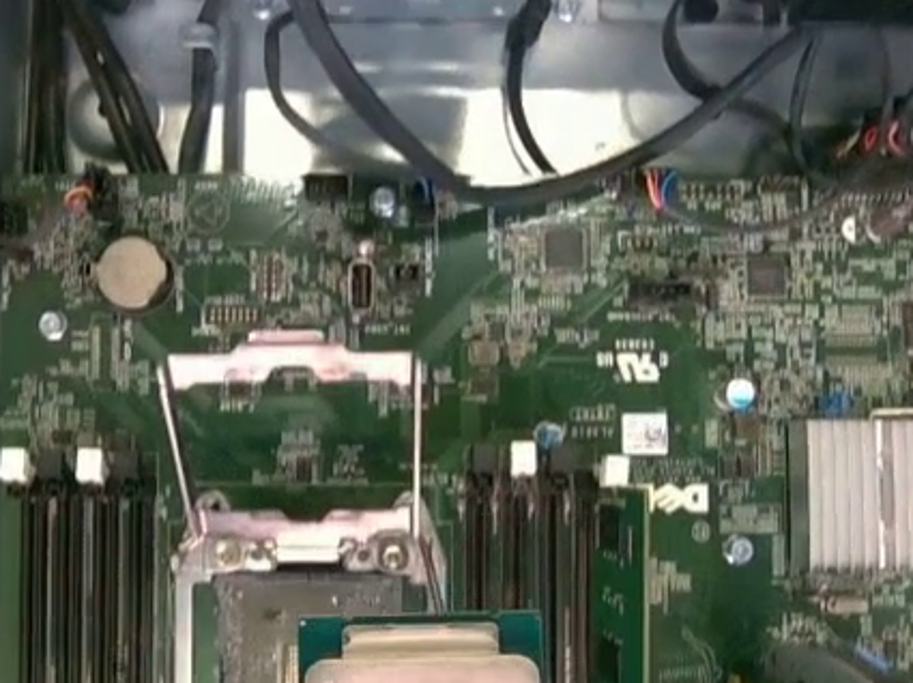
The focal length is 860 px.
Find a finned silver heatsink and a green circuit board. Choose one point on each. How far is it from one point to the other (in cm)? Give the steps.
Finned silver heatsink: pixel (879, 486), depth ≈ 23.1 cm
Green circuit board: pixel (591, 325), depth ≈ 24.3 cm
Gap in the image plane ≈ 8.8 cm
Depth gap = 24.3 - 23.1 = 1.2 cm
Straight-line distance = √(gap in the image plane² + depth gap²) = √(8.8² + 1.2²) = 8.9 cm
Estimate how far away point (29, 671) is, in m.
0.24
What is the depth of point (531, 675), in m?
0.16
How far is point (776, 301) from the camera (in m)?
0.24
